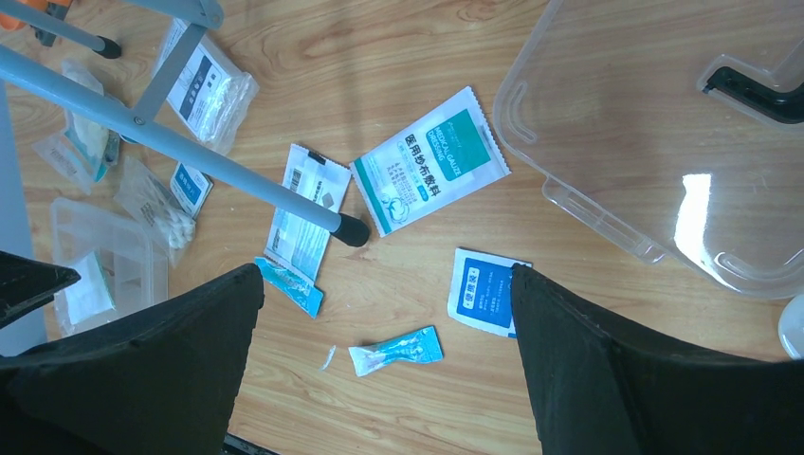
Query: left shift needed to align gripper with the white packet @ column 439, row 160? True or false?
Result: False.
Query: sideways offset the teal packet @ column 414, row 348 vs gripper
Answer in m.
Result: Probably 0.018 meters right.
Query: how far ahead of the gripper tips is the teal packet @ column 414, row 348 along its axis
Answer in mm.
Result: That'd be 37 millimeters.
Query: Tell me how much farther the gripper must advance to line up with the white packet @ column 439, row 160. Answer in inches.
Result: Still 4.7 inches.
